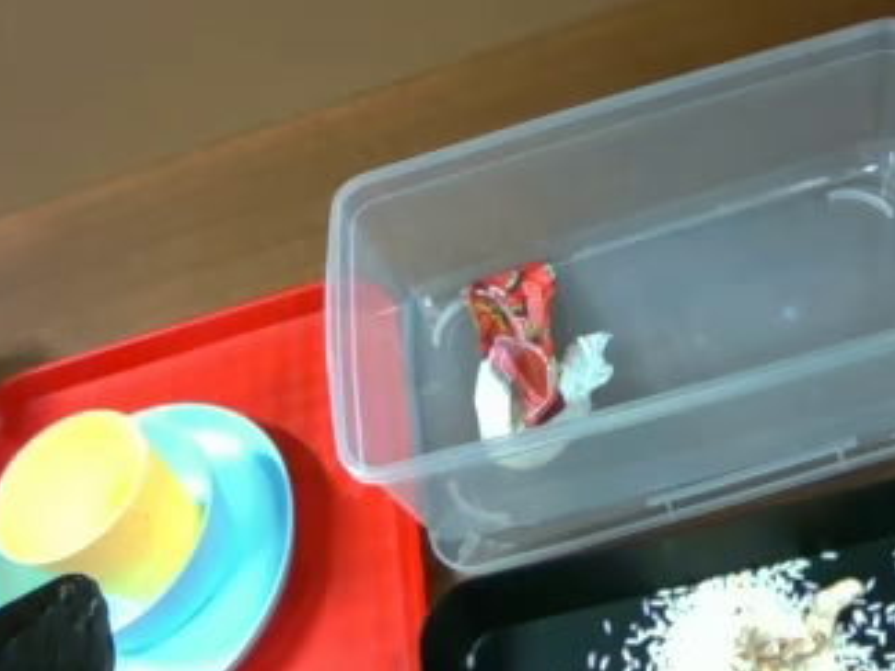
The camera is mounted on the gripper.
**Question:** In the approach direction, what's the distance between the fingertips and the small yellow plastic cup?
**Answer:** ~0.247 m

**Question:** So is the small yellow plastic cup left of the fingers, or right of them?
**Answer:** left

